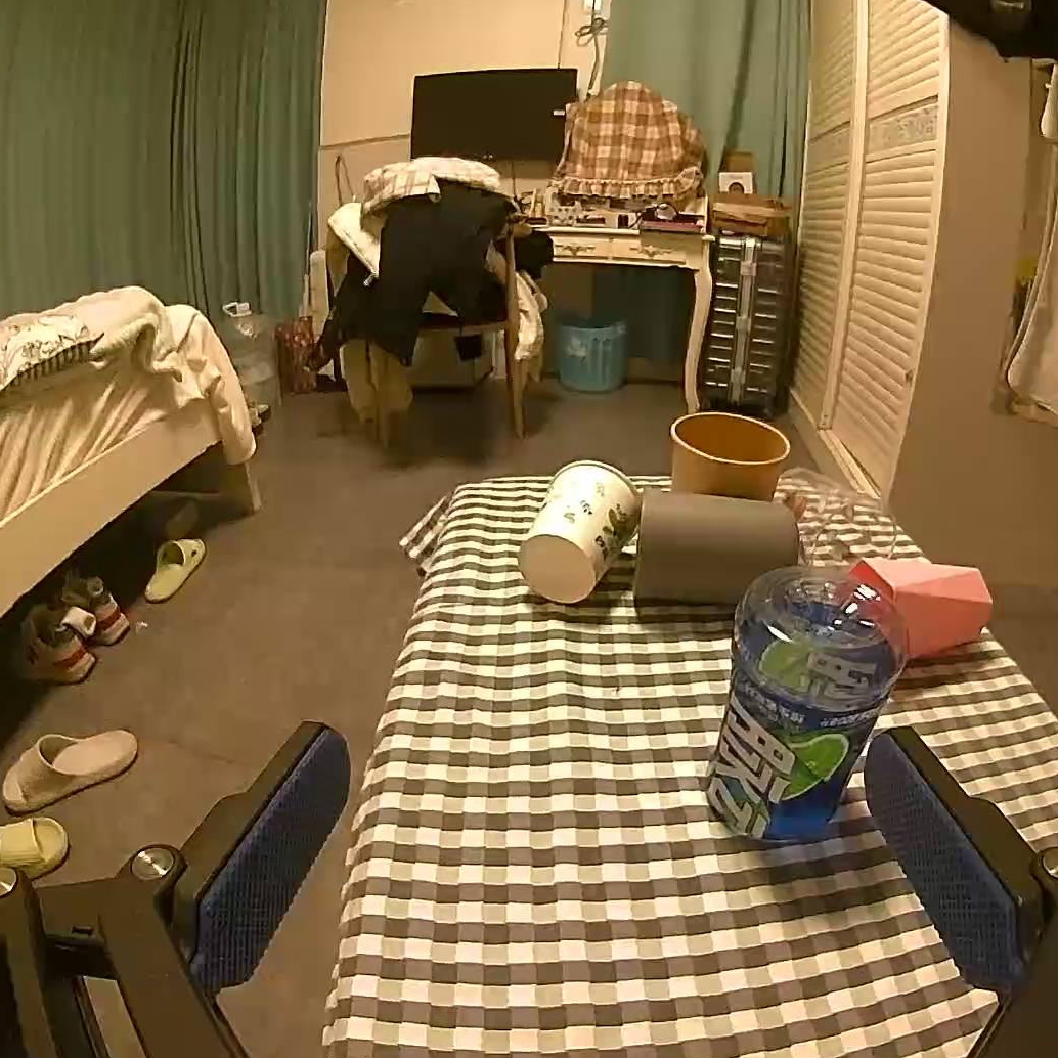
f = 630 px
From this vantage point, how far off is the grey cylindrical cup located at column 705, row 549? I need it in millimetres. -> around 381 millimetres
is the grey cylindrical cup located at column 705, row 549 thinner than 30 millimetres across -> no
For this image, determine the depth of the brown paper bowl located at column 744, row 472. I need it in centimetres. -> around 41.5 centimetres
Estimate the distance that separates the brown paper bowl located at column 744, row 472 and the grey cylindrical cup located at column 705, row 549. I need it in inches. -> around 2.8 inches
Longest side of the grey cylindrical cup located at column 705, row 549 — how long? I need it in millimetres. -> around 101 millimetres
